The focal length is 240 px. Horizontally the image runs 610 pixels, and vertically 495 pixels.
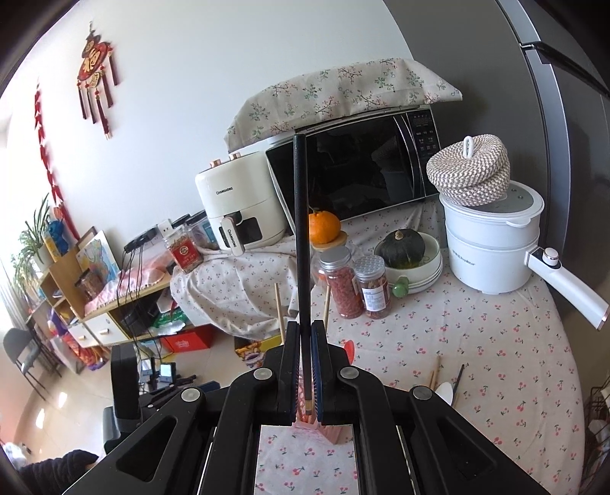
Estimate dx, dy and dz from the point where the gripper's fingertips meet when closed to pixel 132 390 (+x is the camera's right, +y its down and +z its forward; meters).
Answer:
(-0.157, 0.073, 0.016)

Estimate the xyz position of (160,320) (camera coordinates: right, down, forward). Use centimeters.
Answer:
(-64.7, 23.3, 87.6)

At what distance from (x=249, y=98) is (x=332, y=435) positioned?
66.9 cm

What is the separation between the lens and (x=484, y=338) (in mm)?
310

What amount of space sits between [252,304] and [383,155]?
57.8 centimetres

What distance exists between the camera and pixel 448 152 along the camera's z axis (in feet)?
1.186

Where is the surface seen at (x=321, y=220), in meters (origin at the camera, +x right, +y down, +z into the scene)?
(0.031, -0.101, 0.490)

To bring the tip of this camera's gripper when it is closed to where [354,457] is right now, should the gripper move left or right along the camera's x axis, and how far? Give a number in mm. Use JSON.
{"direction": "right", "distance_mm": 65}

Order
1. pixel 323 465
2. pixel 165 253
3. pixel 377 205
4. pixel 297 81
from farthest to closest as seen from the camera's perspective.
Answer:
pixel 165 253 > pixel 377 205 > pixel 297 81 > pixel 323 465

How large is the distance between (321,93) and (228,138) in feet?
0.760

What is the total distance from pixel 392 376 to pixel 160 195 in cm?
108.8

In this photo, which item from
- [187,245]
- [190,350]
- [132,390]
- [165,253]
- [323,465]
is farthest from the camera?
[190,350]

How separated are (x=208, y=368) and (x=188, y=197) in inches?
29.48

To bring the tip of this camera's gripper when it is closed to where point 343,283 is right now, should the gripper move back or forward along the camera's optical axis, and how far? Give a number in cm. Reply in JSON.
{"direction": "forward", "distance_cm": 30.4}

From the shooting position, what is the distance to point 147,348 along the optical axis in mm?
1006

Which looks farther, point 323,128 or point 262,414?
point 323,128

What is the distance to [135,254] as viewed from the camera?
2.951 feet

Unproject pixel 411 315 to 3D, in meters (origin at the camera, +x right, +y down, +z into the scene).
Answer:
(0.205, 0.094, 0.424)

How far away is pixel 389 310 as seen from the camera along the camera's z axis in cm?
45.2

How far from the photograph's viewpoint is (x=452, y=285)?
43.9cm

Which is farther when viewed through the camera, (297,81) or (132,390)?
(297,81)

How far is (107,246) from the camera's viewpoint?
0.907 m

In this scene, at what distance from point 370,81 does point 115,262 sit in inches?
52.79

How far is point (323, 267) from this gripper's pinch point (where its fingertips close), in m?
0.298

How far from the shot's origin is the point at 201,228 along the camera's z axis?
30.36 inches

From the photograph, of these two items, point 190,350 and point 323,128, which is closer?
point 323,128

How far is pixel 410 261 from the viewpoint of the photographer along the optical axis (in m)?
0.446
